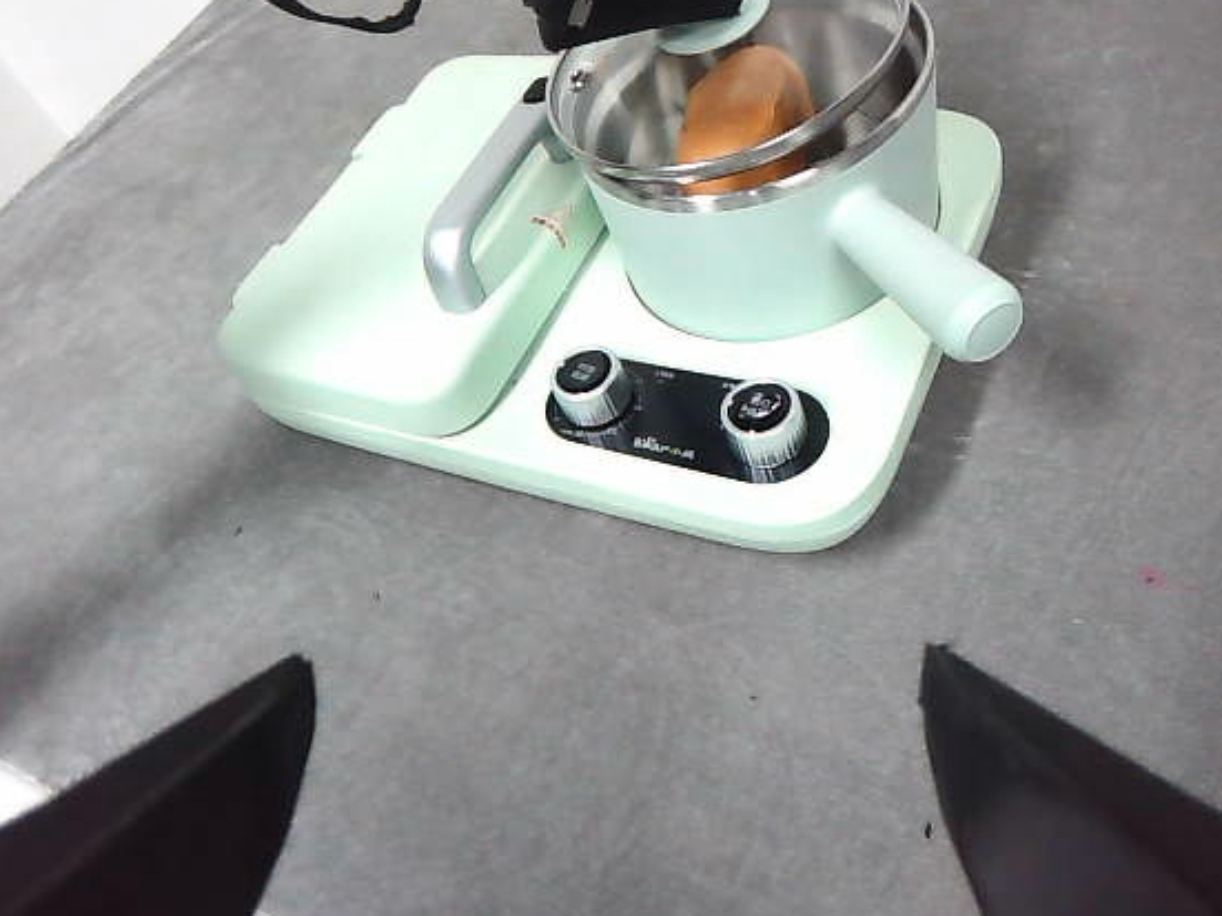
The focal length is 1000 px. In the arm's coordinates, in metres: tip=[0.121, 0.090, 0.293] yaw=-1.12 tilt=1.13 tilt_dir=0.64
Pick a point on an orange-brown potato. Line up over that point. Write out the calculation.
Orange-brown potato: pixel (748, 109)
Going straight down, the gripper lands: below the image
Error right in the image ≈ 0.010 m
Error up in the image ≈ 0.326 m
Image right, in the arm's axes = (cos(yaw), sin(yaw)) = (cos(-1.12), sin(-1.12)) = (0.436, -0.900)
Image up, in the arm's axes = (-sin(yaw), cos(yaw)) = (0.900, 0.436)
Move = error right * image right + error up * image up = 0.010 * (0.436, -0.900) + 0.326 * (0.900, 0.436) = (0.298, 0.133) m
New position = tip + move = (0.121, 0.090) + (0.298, 0.133) = (0.419, 0.223) m
Distance to move = sqrt(0.298^2 + 0.133^2) = 0.326 m
Already lined up (within 0.02 m)? 0.326 >= 0.02, so no
